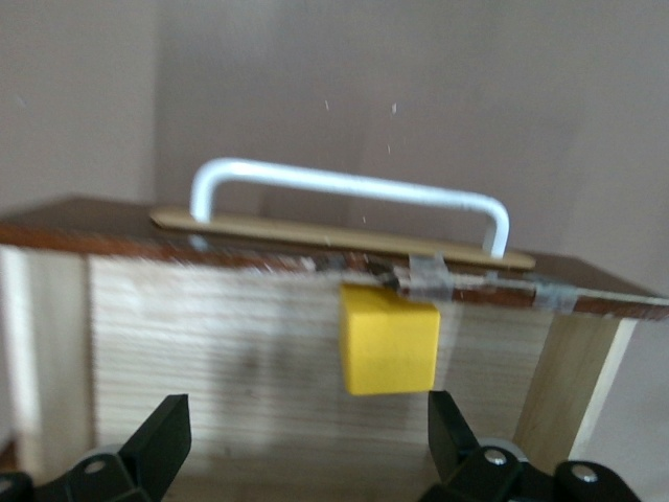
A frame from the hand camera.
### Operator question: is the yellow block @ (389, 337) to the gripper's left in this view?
no

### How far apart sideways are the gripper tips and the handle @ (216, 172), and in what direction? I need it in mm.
47 millimeters to the left

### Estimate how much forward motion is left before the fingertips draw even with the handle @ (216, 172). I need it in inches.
~1.8 inches

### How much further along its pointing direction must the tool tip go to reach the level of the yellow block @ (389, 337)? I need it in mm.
~41 millimeters

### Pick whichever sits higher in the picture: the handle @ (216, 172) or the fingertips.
the handle @ (216, 172)

